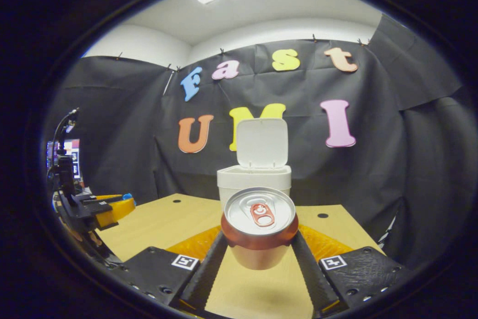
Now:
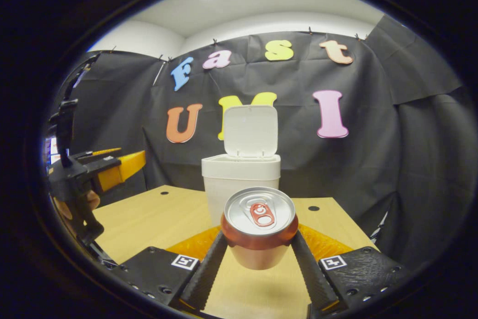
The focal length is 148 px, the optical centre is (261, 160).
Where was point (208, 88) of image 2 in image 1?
[218, 99]
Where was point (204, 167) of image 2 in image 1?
[219, 178]
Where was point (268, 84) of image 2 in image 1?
[277, 95]
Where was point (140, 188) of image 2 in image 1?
[152, 196]
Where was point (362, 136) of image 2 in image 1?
[369, 144]
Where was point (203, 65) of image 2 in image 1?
[212, 75]
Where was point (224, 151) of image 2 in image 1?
[236, 162]
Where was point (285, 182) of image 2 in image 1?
[295, 191]
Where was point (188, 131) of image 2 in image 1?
[200, 142]
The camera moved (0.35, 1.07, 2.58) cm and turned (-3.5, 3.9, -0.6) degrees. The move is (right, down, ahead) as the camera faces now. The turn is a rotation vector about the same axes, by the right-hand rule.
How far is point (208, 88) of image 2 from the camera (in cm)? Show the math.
Match in image 1: (218, 99)
Lens distortion: too large to triangulate
Depth ≈ 82.2 cm
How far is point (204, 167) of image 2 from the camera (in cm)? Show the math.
Match in image 1: (219, 178)
Lens distortion: small
Without the rotation = (219, 178) rotated by (3.5, -3.9, 0.6) degrees = (208, 169)
Disparity in x = 208 - 204 = 4 px, too small to triangulate
Depth ≈ 33.5 cm
